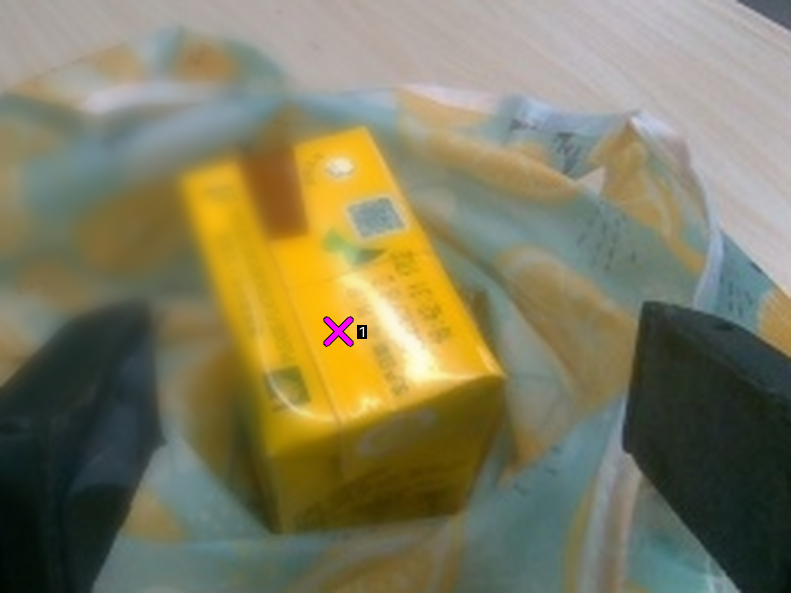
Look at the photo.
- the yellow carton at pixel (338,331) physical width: 40 millimetres
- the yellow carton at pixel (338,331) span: 80 millimetres
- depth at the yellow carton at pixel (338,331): 121 millimetres
